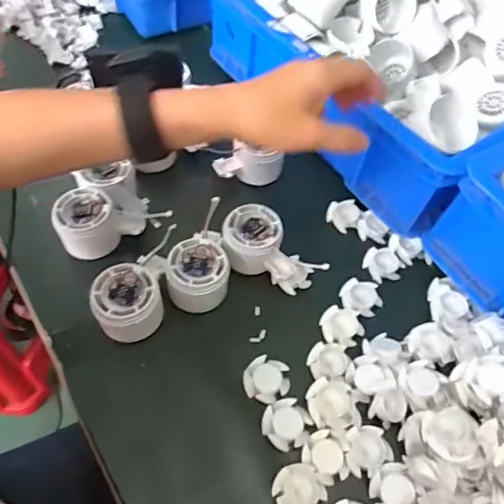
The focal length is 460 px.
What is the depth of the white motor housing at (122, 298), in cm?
42.1
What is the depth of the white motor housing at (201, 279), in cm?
45.0
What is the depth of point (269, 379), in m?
0.418
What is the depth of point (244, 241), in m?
0.457
